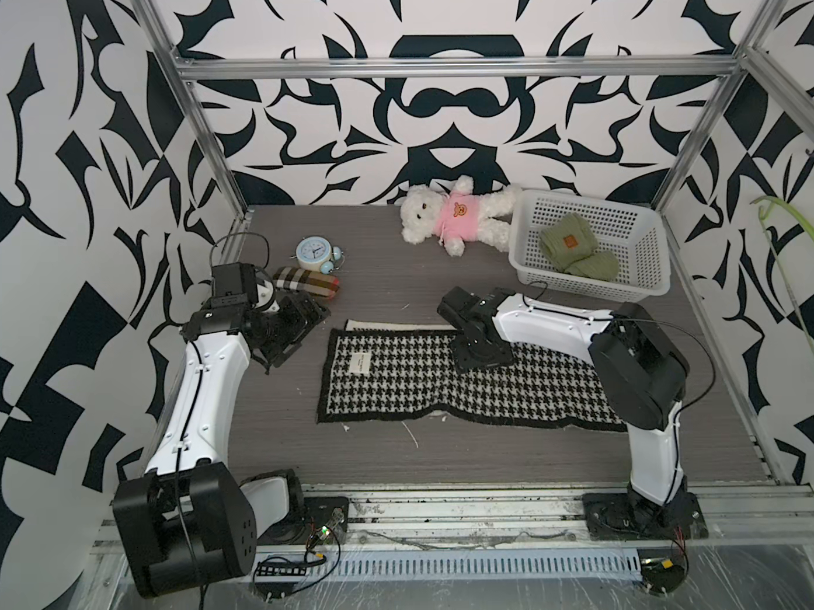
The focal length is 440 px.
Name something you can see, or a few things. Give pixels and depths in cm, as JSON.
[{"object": "small blue alarm clock", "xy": [312, 252], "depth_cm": 106.5}, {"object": "white teddy bear pink shirt", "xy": [458, 215], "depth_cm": 109.3}, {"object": "white plastic basket", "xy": [611, 248], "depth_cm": 112.6}]
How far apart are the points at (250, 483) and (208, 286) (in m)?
0.61
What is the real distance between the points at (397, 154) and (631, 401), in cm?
82.0
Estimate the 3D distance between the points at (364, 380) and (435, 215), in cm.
42.6
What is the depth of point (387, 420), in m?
0.85
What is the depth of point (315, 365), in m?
0.93
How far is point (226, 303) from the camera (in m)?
0.63
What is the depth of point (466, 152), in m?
1.13
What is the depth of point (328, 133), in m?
1.08
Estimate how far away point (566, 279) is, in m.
0.99
